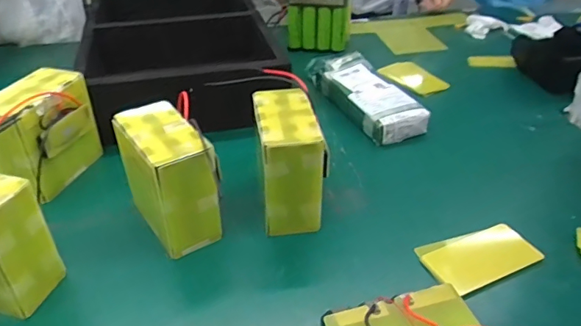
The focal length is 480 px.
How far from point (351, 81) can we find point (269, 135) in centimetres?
37.8

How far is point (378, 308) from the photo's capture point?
45.1 cm

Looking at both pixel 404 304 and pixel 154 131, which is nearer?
pixel 404 304

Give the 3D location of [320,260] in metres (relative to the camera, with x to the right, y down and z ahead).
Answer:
(0.040, 0.130, 0.639)

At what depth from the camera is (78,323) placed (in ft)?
1.878

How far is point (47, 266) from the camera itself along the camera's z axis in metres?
0.552

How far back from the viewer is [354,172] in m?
0.756

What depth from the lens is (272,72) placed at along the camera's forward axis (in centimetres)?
72.7

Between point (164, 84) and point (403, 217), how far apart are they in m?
0.446

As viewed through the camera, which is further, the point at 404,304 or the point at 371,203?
the point at 371,203

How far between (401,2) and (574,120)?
70.4 centimetres

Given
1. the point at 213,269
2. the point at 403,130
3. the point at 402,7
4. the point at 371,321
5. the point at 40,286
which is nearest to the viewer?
the point at 371,321

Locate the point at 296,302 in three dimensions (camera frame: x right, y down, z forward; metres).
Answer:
(0.007, 0.171, 0.587)

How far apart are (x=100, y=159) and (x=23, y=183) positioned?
0.994 feet

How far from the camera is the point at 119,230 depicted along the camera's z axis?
0.662 m

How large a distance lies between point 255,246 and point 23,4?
90.1cm

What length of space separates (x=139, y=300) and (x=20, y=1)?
88.9 cm

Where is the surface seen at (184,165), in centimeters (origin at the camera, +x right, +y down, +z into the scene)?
(-11.7, 0.3, 53.5)

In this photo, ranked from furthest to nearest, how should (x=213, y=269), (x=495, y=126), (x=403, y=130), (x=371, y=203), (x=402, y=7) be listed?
(x=402, y=7)
(x=495, y=126)
(x=403, y=130)
(x=371, y=203)
(x=213, y=269)

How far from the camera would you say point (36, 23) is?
115.6 centimetres

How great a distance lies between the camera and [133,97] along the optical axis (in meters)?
0.821

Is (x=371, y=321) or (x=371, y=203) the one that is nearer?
(x=371, y=321)

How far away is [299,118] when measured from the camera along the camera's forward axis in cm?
59.5
